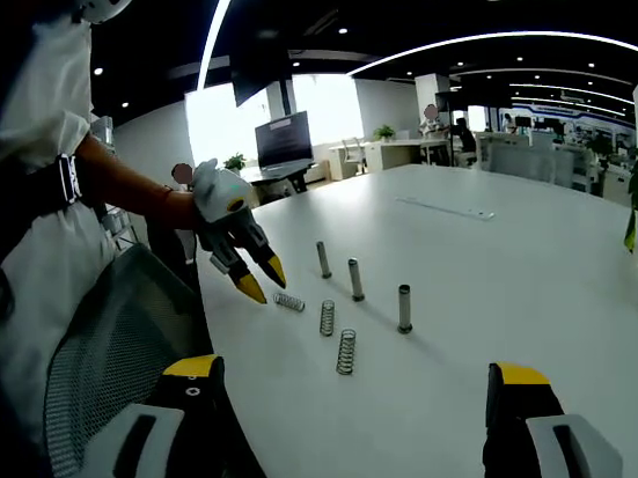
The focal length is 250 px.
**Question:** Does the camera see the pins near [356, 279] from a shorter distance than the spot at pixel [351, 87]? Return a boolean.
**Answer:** True

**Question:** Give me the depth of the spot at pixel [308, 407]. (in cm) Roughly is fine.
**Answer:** About 18 cm

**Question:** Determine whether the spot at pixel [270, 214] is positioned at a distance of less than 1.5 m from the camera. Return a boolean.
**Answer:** True

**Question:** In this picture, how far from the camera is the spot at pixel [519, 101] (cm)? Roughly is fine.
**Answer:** About 399 cm

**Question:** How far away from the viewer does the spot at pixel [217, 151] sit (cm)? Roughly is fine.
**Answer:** About 378 cm

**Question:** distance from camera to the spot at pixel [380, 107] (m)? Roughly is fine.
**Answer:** About 5.02 m

